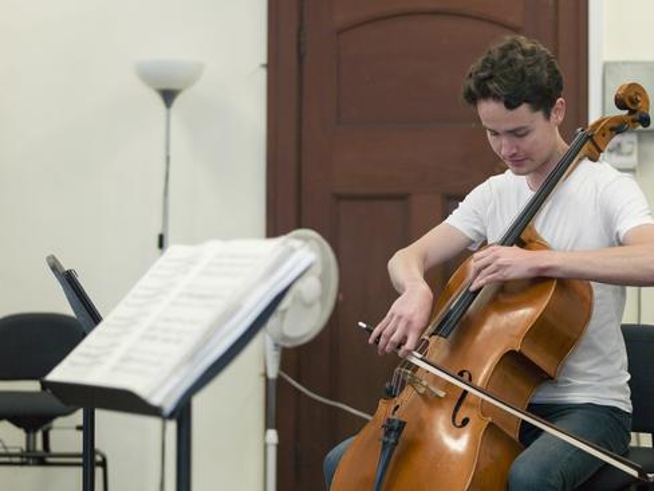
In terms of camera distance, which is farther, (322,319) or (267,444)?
(267,444)

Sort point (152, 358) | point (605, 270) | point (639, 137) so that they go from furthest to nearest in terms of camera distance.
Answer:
point (639, 137)
point (605, 270)
point (152, 358)

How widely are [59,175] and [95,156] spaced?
163 millimetres

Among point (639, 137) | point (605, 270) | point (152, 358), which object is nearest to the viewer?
point (152, 358)

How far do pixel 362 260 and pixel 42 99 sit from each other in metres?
1.37

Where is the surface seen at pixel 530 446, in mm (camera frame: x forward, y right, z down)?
(4539, 399, 394)

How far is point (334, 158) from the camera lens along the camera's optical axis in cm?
810

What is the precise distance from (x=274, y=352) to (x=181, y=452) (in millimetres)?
3875

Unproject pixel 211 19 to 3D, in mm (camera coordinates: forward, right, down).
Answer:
(8254, -414, -806)

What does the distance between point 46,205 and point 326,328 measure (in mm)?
1189

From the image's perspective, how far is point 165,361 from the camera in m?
3.02

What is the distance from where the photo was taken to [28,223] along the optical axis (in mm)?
8488

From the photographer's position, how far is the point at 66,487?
8.46m

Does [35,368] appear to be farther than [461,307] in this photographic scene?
Yes

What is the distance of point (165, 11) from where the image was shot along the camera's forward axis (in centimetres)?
831

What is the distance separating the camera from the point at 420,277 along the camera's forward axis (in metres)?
4.97

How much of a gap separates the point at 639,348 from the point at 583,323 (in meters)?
1.33

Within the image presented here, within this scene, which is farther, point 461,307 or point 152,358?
point 461,307

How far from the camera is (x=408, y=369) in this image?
4.55 meters

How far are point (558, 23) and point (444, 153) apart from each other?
23.2 inches

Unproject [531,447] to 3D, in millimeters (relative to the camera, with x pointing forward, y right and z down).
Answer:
(4407, 390, 385)

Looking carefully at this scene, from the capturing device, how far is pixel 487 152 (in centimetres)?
790

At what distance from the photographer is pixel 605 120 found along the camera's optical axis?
15.8 ft
